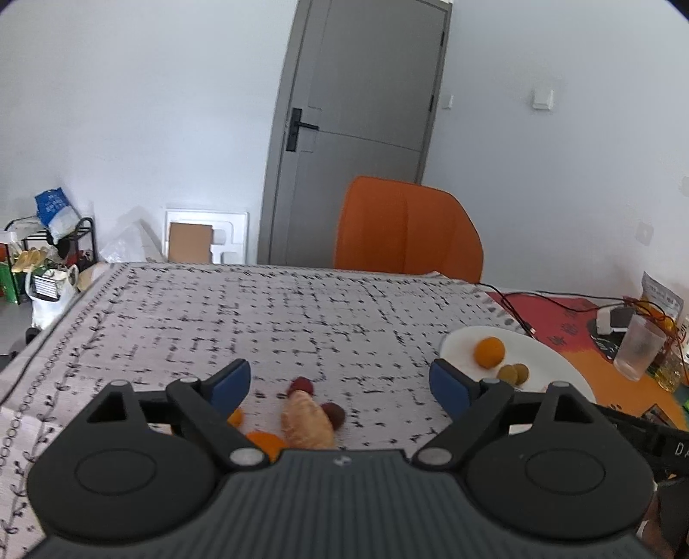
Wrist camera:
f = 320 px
[request] What distance separates the peeled pale citrus segment located at (307, 419) from the camera? Give it in m. Roughly is fine.
[reply] 0.23 m
[request] How far from the peeled pale citrus segment located at (307, 419) is the grey patterned tablecloth located at (259, 314)? Give it in m. Roughly is fine.
[reply] 0.20 m
[request] depth from camera for the grey patterned tablecloth located at (259, 314)
Give it in m. Roughly is fine.
[reply] 0.39 m
[request] Please tell me the depth of the surface at (326, 353) as seen from the camera. Give it in m. Roughly is fine.
[reply] 0.34 m
[request] Camera-to-surface at (264, 435) range? Give it in m. Roughly is fine.
[reply] 0.20 m
